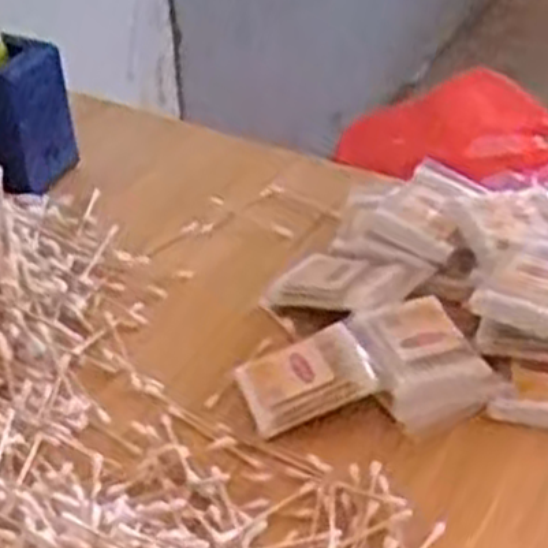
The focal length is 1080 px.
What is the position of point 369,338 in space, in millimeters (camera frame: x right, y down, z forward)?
(58, 39, 659)

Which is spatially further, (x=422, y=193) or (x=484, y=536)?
(x=422, y=193)

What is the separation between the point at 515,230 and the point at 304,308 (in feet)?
0.496

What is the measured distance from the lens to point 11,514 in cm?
54.5

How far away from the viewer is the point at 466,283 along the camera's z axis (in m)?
0.737

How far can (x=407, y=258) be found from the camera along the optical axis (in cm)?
73.9

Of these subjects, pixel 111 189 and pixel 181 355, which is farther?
pixel 111 189

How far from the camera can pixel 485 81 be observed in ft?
4.680

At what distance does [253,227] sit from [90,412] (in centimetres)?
22.9

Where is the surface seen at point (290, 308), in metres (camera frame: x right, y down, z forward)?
(0.011, 0.024, 0.732)

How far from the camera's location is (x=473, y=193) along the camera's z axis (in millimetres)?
769

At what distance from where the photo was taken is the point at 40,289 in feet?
2.295

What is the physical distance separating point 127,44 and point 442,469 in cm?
101.3

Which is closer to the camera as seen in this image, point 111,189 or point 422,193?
point 422,193

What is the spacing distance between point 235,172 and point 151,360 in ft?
0.684

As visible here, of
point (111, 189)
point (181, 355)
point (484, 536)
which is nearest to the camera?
point (484, 536)

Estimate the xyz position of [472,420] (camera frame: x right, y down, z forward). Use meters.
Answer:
(0.118, 0.087, 0.634)

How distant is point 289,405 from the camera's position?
641mm

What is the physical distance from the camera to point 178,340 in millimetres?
724

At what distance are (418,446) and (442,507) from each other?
0.150ft

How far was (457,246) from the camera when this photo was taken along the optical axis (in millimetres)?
734

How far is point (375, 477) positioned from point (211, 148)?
358mm

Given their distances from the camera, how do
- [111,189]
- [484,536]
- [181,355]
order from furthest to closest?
[111,189], [181,355], [484,536]
